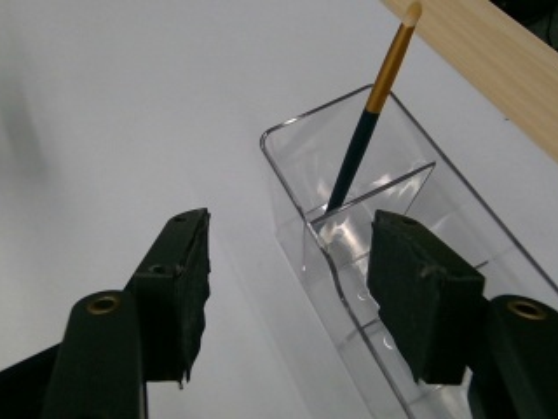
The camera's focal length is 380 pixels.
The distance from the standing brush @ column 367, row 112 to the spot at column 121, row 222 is 17.9 centimeters.
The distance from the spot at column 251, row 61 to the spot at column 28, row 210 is 20.7 centimeters.
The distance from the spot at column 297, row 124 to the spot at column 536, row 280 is 10.4 centimeters.
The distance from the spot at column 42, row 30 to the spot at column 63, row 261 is 23.6 centimeters.
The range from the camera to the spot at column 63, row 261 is 24.4 centimeters.
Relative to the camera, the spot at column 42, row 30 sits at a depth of 33.7 centimeters.
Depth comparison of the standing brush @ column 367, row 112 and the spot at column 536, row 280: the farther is the standing brush @ column 367, row 112.
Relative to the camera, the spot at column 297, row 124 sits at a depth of 16.3 centimeters.
